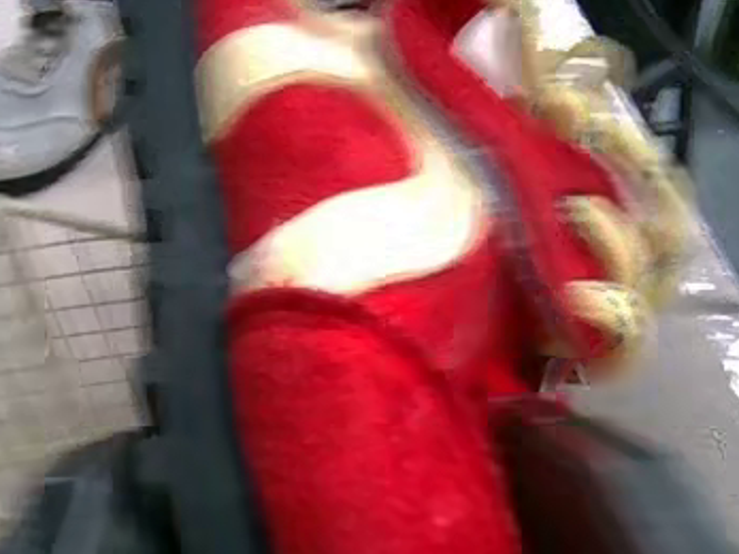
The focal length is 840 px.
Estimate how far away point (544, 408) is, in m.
0.09
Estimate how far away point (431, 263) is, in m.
0.08
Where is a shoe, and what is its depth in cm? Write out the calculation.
Pixel: (43, 105)
Endpoints: (1, 57), (107, 132)
Apparent span = √((107 - 1)² + (132 - 57)²) = 130 px
Physical span ≈ 6.5 cm
Distance = focal length × physical span / apparent span = 840 × 6.5 / 130 = 42.0 cm
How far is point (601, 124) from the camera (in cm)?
11.4
